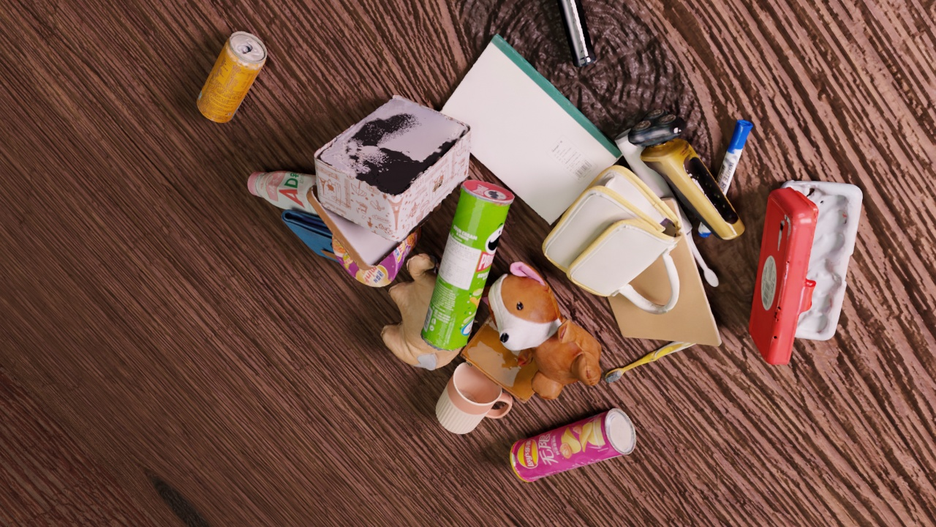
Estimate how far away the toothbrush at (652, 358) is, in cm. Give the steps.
Opposite edges: (604, 380), (686, 342)
Physical span parallel to the image plane ≈ 12.4 cm
Span in pixels = √((686 − 604)² + (380 − 342)²) = 90 px
Focal length ≈ 670 px
Distance from the camera = focal length × physical span ÷ span in pixels = 670 × 12.4 ÷ 90 = 92.3 cm
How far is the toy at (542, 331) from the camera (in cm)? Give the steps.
Opposite edges: (500, 276), (594, 385)
Physical span parallel to the image plane ≈ 20.3 cm
Span in pixels = √((594 − 500)² + (385 − 276)²) = 144 px
Distance from the camera = focal length × physical span ÷ span in pixels = 670 × 20.3 ÷ 144 = 94.5 cm
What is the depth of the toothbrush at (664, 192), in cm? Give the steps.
Opposite edges: (619, 134), (718, 282)
Physical span parallel to the image plane ≈ 21.2 cm
Span in pixels = √((718 − 619)² + (282 − 134)²) = 178 px
Distance from the camera = focal length × physical span ÷ span in pixels = 670 × 21.2 ÷ 178 = 79.8 cm
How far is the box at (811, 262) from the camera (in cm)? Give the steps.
Opposite edges: (815, 182), (787, 364)
Physical span parallel to the image plane ≈ 20.4 cm
Span in pixels = √((815 − 787)² + (364 − 182)²) = 184 px
Distance from the camera = focal length × physical span ÷ span in pixels = 670 × 20.4 ÷ 184 = 74.3 cm
